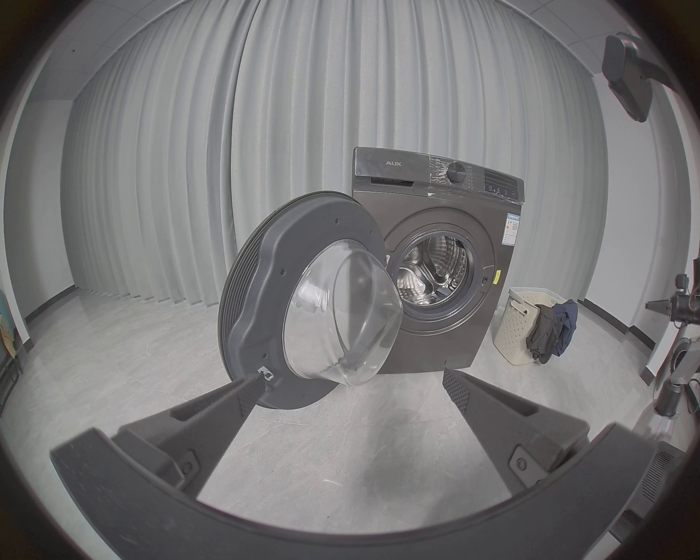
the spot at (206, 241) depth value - 104 centimeters
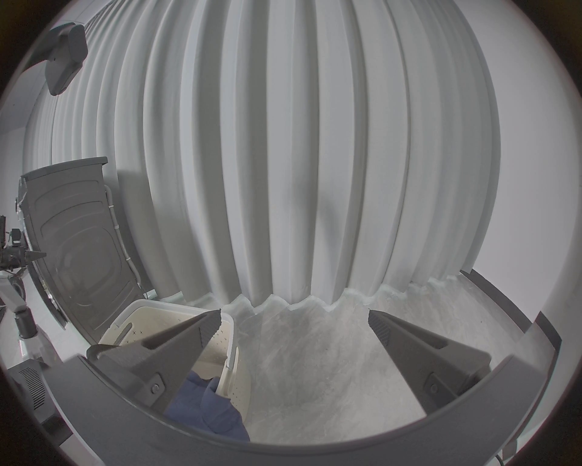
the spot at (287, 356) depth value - 55 centimeters
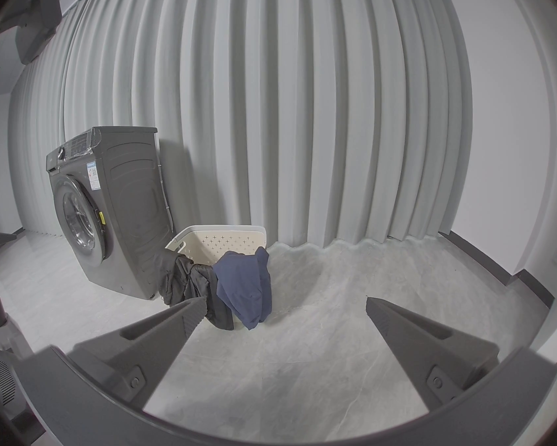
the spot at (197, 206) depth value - 105 centimeters
